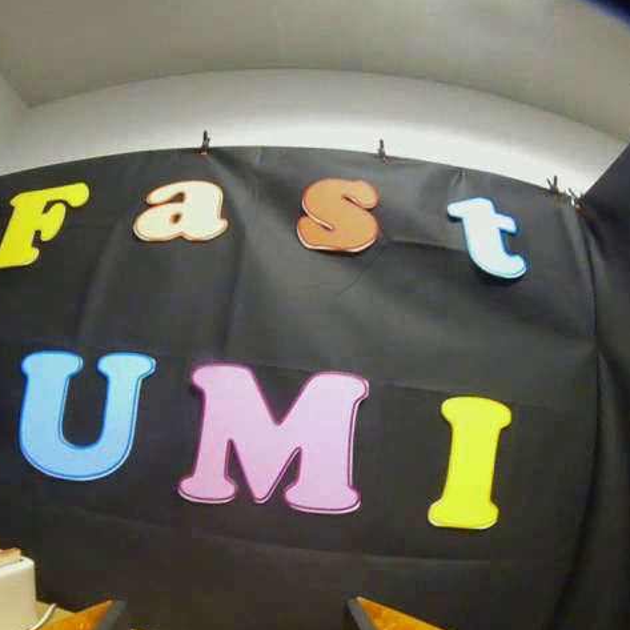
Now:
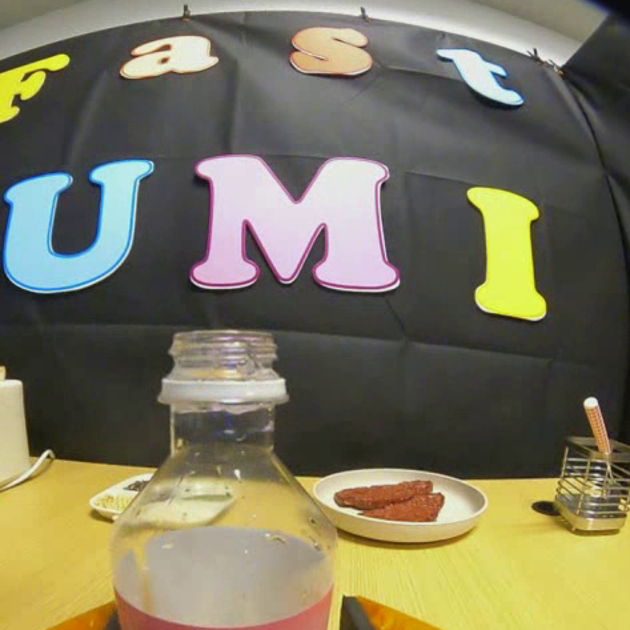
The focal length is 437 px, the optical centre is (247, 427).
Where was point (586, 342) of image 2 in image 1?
[535, 538]
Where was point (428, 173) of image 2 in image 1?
[407, 384]
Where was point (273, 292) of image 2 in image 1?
[248, 508]
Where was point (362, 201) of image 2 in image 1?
[338, 425]
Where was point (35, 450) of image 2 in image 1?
[43, 609]
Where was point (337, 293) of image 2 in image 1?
[302, 513]
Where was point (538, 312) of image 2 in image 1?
[488, 521]
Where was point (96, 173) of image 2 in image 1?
[104, 363]
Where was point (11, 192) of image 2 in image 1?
[28, 361]
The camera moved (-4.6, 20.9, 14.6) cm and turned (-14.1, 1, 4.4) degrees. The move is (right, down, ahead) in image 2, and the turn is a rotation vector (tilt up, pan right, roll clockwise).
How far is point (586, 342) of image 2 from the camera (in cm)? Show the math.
In image 1: (535, 538)
Lens distortion: too large to triangulate
Depth by eye: about 58.6 cm
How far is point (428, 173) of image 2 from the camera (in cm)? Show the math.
In image 1: (407, 384)
Lens distortion: too large to triangulate
Depth by eye: about 58.7 cm
